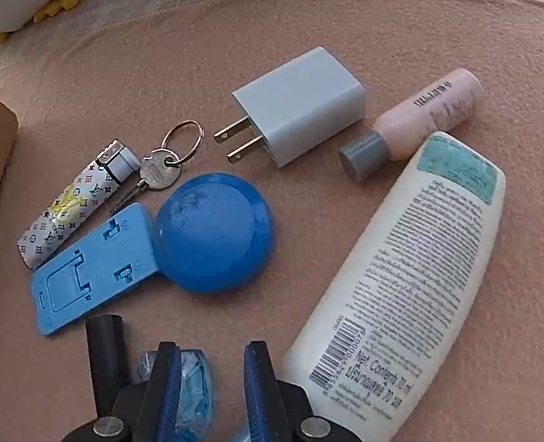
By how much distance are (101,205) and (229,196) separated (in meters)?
0.074

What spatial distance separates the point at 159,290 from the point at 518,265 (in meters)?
0.151

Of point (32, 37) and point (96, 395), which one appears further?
point (32, 37)

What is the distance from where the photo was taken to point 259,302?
149 millimetres

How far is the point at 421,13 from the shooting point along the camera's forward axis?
183mm

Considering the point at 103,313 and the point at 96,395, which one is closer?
the point at 96,395

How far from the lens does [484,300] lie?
0.131 m

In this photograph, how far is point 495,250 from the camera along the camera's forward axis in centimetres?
13.6

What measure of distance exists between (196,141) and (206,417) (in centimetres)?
12.5

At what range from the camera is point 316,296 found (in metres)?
0.145

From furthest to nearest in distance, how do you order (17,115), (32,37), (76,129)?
(32,37), (17,115), (76,129)

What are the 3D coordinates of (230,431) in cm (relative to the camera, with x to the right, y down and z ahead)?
(-1.4, 8.1, 13.3)

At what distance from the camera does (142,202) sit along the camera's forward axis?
0.177m

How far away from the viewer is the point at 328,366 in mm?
109

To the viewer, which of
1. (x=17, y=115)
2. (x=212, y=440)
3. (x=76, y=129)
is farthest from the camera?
(x=17, y=115)

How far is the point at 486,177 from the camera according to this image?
12.3 centimetres

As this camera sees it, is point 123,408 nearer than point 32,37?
Yes

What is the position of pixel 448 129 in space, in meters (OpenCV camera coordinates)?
(0.077, -0.040, 0.151)

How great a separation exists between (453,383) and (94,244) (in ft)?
0.543

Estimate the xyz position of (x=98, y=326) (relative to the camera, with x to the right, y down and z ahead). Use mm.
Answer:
(-71, 44, 145)

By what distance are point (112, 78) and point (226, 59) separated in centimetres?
7.5

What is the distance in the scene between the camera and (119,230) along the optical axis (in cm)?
16.5

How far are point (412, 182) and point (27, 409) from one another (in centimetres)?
20.6
